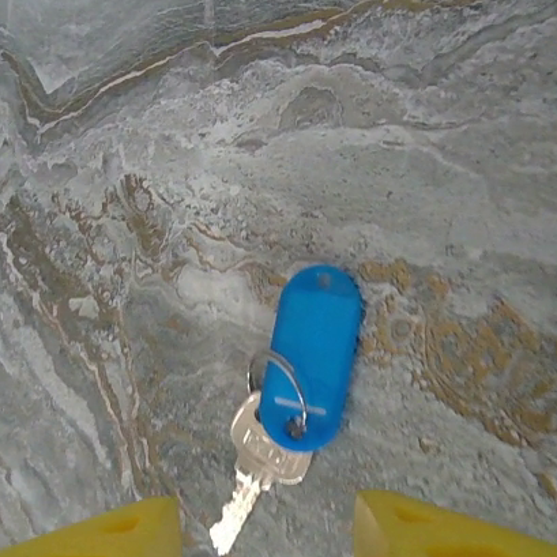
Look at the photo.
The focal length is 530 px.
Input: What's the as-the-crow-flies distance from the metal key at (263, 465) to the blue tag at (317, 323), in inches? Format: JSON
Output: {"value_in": 1.8}
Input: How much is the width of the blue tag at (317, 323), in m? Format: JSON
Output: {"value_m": 0.021}
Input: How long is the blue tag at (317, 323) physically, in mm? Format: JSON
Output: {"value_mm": 49}
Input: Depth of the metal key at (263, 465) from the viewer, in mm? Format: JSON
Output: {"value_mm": 149}
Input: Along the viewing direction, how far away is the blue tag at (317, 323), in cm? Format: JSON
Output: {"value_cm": 13.5}
